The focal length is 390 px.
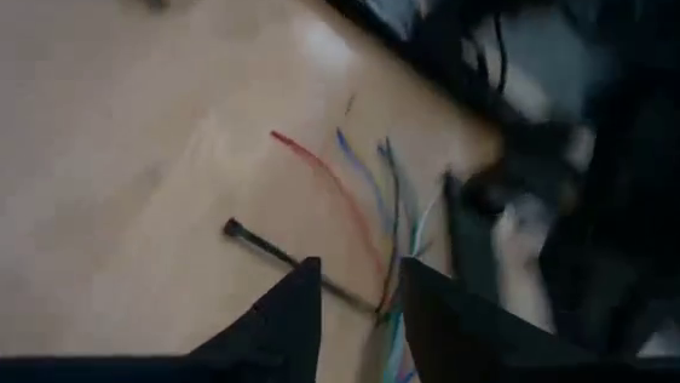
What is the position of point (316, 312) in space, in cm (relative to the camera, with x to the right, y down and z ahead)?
(-0.5, 2.6, 8.5)

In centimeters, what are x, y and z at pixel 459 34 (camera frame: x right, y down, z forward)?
(11.6, -15.3, 39.0)

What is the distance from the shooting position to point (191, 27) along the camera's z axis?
0.850 feet

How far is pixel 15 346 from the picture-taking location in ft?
0.442

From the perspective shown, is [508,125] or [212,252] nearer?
[212,252]

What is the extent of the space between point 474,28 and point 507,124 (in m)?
0.103

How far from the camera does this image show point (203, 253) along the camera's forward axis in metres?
0.189

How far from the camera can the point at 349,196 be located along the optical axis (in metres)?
0.259

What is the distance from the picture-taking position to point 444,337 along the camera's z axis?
0.245 ft

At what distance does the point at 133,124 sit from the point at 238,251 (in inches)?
3.44

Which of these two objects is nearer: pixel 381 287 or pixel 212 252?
pixel 212 252

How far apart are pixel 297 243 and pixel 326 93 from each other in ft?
0.425

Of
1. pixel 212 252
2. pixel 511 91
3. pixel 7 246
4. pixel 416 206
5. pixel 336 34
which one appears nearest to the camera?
pixel 7 246

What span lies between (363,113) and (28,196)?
222 mm

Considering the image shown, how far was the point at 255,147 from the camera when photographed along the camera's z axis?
23.8 centimetres

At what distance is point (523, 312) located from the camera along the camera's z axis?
28.8 centimetres

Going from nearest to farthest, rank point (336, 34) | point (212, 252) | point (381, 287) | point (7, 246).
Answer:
point (7, 246) → point (212, 252) → point (381, 287) → point (336, 34)

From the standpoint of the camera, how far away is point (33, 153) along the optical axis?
0.558ft

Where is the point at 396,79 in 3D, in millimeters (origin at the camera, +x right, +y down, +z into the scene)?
(51, -101, 361)

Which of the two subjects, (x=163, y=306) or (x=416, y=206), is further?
(x=416, y=206)

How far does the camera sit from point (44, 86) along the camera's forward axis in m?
0.187

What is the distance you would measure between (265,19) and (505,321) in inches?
11.58

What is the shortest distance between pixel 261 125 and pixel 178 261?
0.346ft
